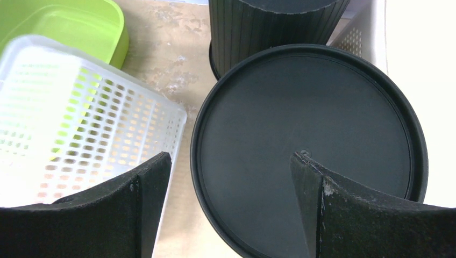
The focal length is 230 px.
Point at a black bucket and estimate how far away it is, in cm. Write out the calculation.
Location: (304, 99)
Endpoints: (196, 194), (404, 97)
Size in the image = √((404 − 196)² + (194 − 97)²) = 230 px
Real size ≈ 23.5 cm
Distance = focal length × real size / size in the image = 230 × 23.5 / 230 = 23.5 cm
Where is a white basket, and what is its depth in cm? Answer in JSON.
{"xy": [360, 40], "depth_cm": 35.7}
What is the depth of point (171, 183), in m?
0.484
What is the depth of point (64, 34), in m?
0.542
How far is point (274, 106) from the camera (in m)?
0.250
